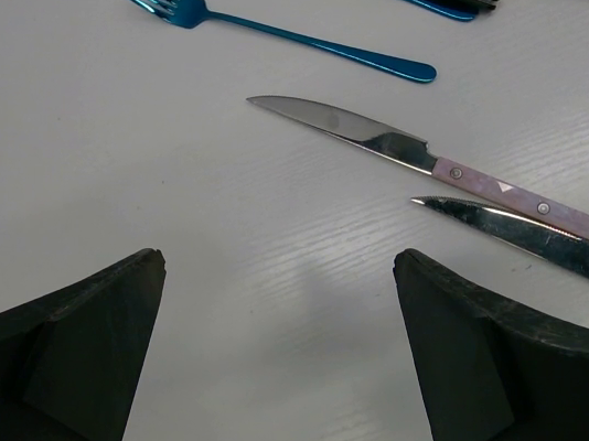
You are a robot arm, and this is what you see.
If the picture were flipped upside down, would the blue fork seen at (183, 9) be above the knife seen at (575, 254)? No.
If only the right half of the picture were kept, would the blue fork seen at (183, 9) be cropped out? Yes.
If the knife seen at (575, 254) slid steadily rightward across the picture while the blue fork seen at (183, 9) stayed put, would their side-to-side gap shrink at first? No.
If the gripper shifted slightly left, as seen from its camera, would its distance to the knife seen at (575, 254) become smaller or larger? Larger.
